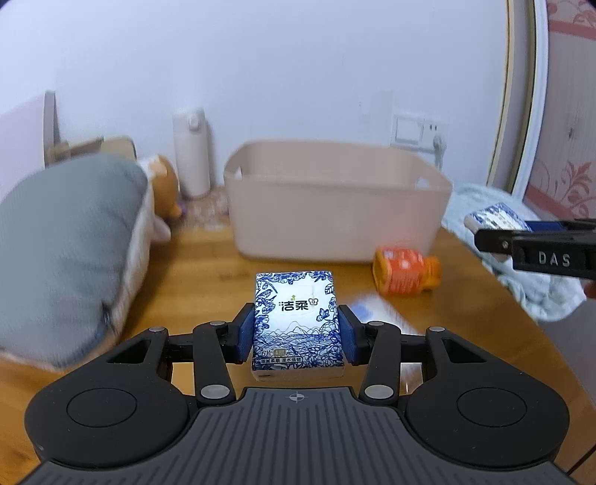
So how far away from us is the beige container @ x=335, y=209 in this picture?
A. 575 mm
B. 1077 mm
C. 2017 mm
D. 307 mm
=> D
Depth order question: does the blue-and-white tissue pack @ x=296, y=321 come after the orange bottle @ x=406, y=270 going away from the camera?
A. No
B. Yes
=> A
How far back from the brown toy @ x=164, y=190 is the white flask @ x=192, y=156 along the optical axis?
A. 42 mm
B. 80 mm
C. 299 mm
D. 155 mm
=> B
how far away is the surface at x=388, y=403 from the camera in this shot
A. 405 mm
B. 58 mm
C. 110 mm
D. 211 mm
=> B
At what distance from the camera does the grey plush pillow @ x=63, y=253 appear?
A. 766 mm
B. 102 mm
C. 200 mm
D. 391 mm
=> C
